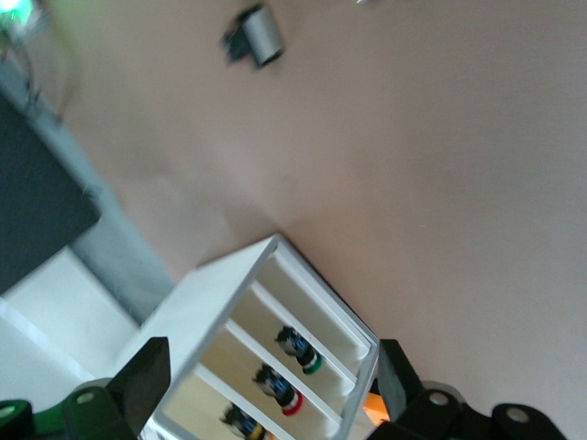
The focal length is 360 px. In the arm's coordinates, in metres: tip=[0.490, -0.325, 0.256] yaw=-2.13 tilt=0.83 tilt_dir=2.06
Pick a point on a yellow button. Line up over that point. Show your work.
Yellow button: pixel (241, 424)
Going straight down, the gripper lands at: (418, 114)
Error right in the image ≈ -0.091 m
Error up in the image ≈ -0.348 m
Image right, in the arm's axes = (cos(yaw), sin(yaw)) = (cos(-2.13), sin(-2.13)) = (-0.531, -0.848)
Image up, in the arm's axes = (-sin(yaw), cos(yaw)) = (0.848, -0.531)
Move = error right × image right + error up × image up = -0.091 × (-0.531, -0.848) + (-0.348) × (0.848, -0.531) = (-0.247, 0.262) m
Target = tip + move = (0.490, -0.325) + (-0.247, 0.262) = (0.243, -0.063) m
Length of the move = √((-0.247)² + 0.262²) = 0.360 m
Lined up already (within 0.02 m)? 0.360 ≥ 0.02, so no
